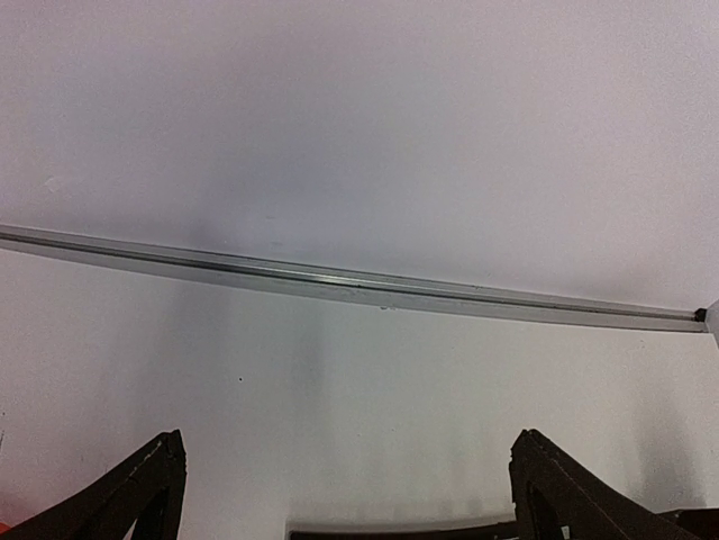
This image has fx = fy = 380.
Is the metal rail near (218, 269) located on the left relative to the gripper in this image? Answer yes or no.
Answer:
Yes
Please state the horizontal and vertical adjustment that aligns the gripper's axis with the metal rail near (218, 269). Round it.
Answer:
Left 0.13 m, then down 0.07 m
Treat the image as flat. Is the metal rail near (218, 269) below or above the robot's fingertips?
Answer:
Above
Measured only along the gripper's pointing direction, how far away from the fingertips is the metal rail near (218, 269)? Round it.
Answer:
0.26 m
